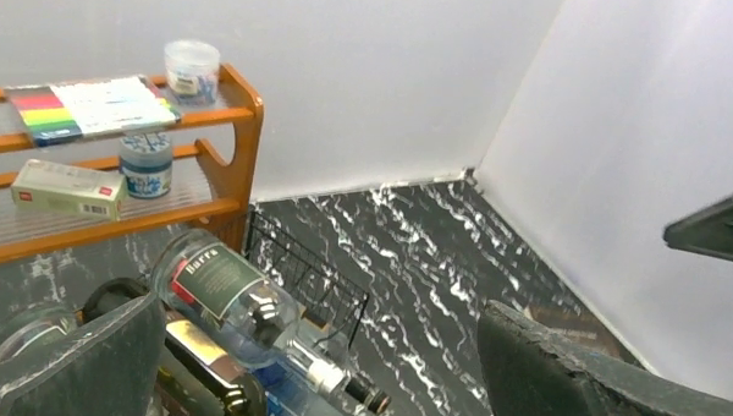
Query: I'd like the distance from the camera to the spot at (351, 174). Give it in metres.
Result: It's about 1.058 metres away.
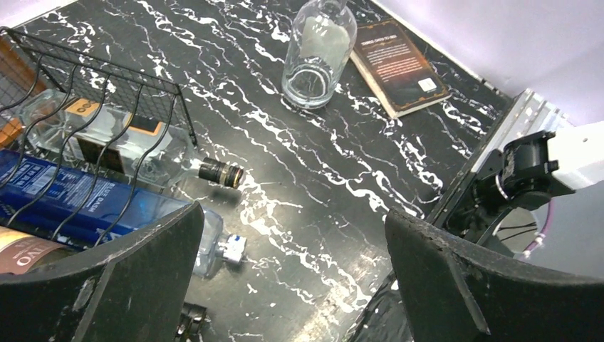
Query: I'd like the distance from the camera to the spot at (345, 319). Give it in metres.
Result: It's about 0.411 metres away.
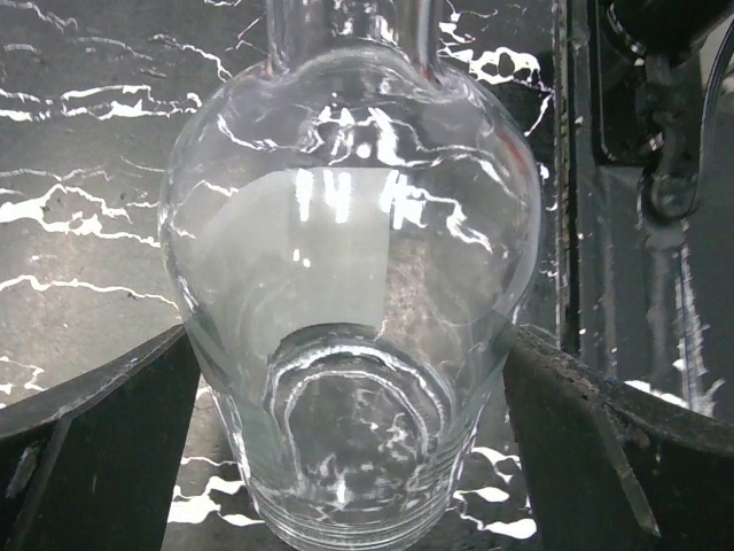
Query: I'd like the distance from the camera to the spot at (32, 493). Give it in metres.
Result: It's about 0.071 metres away.
